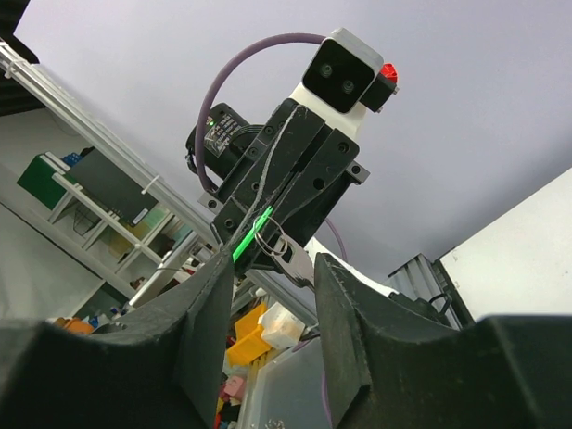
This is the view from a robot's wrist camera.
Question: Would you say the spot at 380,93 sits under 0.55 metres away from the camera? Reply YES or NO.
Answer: YES

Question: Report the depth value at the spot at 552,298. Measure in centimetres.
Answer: 52.1

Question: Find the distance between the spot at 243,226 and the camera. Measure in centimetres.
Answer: 17.9

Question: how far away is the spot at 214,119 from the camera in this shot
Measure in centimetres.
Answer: 31.5

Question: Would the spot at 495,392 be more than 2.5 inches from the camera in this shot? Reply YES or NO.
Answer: NO

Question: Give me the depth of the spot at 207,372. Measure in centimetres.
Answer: 9.1

